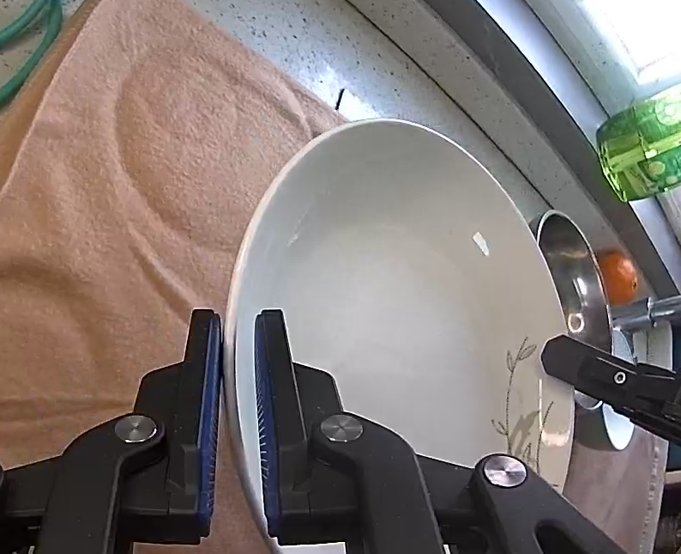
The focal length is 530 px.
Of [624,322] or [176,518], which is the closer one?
[176,518]

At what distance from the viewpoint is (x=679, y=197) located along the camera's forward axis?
74.6 cm

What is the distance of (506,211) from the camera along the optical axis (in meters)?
0.223

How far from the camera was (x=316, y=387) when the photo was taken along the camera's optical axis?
0.322 feet

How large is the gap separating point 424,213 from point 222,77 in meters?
0.136

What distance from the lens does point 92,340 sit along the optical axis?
0.191 m

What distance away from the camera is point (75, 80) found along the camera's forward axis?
0.196 m

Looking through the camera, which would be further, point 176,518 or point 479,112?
point 479,112

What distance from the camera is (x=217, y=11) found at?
312 millimetres

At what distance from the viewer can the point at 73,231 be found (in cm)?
19.0

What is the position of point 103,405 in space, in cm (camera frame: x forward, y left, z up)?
(19.0, 9.1, -5.4)

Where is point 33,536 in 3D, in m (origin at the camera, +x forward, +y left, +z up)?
(0.065, 0.044, -0.043)

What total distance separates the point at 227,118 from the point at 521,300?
17.0 cm

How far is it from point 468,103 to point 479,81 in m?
0.030

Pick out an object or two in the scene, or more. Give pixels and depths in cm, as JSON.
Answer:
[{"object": "peach towel", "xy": [78, 237], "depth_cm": 19.1}, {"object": "green soap bottle", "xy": [678, 143], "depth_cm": 45.9}]

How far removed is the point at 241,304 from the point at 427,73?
409mm

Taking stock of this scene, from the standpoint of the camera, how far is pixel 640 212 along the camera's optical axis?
0.623 metres
